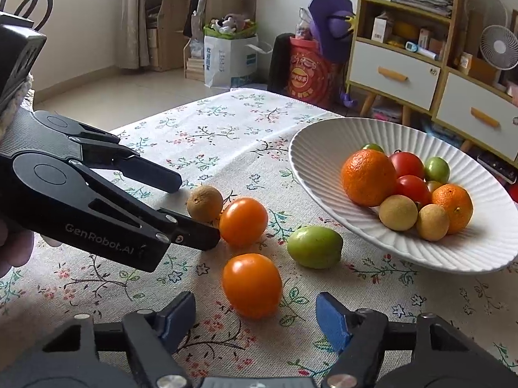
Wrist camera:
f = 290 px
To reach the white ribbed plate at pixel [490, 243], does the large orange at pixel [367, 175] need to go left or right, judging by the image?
Right
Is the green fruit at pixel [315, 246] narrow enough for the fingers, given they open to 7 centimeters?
Yep
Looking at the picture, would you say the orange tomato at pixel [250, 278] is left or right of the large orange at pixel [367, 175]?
Left
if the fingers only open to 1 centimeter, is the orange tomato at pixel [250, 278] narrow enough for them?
Nope
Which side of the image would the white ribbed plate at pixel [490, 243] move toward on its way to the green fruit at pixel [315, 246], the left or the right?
Left
